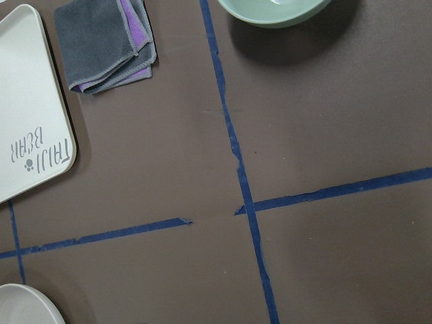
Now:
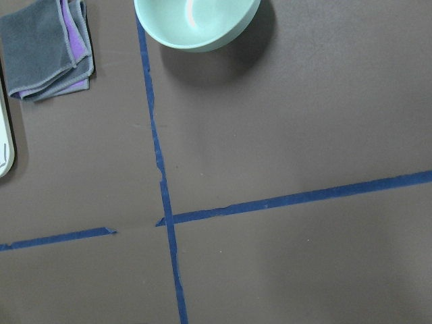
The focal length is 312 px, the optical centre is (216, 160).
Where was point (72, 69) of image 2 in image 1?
[133, 57]
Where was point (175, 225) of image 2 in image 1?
[256, 212]
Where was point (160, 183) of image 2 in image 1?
[238, 170]
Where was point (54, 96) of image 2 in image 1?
[115, 87]
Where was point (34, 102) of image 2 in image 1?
[94, 94]
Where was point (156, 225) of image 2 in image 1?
[236, 213]
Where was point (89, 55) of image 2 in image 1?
[151, 42]
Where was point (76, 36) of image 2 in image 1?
[136, 23]
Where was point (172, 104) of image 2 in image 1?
[246, 86]
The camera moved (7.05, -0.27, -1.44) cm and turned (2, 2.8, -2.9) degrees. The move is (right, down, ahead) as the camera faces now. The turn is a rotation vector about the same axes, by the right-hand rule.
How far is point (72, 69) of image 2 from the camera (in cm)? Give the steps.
Match in image 1: (133, 57)
Lens distortion: small
With the camera's turn undone = (133, 57) rotated by (-2, -2.8, 2.9) degrees = (123, 63)
Disparity in x = 123 − 72 = 51 px
Pixels from centre = 123 − 216 = -93 px
Depth = (focal length × move right − pixels from centre × move ahead) / disparity = (312 × 7.05 − (-93) × (-1.44)) / 51 = (2199.6 − 133.92) / 51 = 2065.68 / 51 = 40.5 cm
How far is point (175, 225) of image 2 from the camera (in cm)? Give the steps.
Match in image 1: (256, 212)
Lens distortion: small
With the camera's turn undone = (256, 212) rotated by (-2, -2.8, 2.9) degrees = (238, 225)
Disparity in x = 238 − 175 = 63 px
Pixels from centre = 238 − 216 = 22 px
Depth = (focal length × move right − pixels from centre × move ahead) / disparity = (312 × 7.05 − 22 × (-1.44)) / 63 = (2199.6 − (-31.68)) / 63 = 2231.28 / 63 = 35.4 cm
